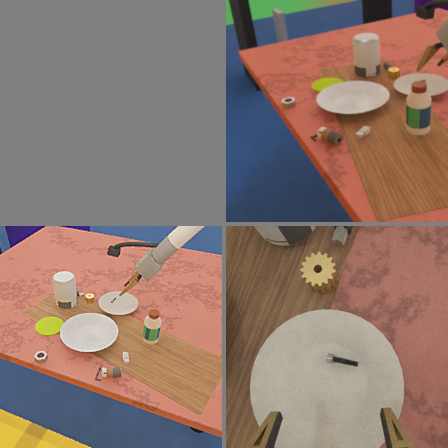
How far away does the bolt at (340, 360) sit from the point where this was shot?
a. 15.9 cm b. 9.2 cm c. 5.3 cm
a
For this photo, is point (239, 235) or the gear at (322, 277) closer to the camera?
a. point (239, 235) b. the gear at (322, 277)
b
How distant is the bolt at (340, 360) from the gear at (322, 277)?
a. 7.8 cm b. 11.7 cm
a
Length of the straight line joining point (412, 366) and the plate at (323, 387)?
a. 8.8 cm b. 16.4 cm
a
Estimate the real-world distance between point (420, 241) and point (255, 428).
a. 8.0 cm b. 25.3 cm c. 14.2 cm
b
